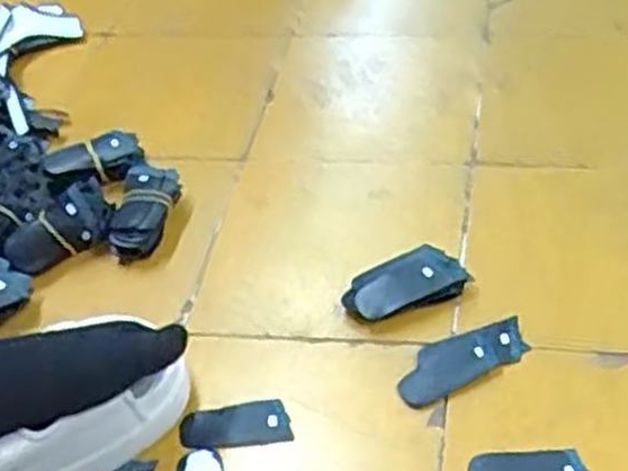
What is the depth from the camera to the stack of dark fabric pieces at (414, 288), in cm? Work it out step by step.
Opposite edges: (347, 312), (458, 261)
True size across the line of sight ≈ 9.0 cm
Size in the image = √((458 - 347)² + (312 - 261)²) = 122 px
Focal length ≈ 880 px
Distance = focal length · true size / size in the image = 880 · 9.0 / 122 = 64.9 cm
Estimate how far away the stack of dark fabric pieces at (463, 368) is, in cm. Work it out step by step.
Opposite edges: (397, 391), (519, 329)
True size across the line of sight ≈ 9.4 cm
Size in the image = √((519 - 397)² + (391 - 329)²) = 137 px
Distance = focal length · true size / size in the image = 880 · 9.4 / 137 = 60.4 cm
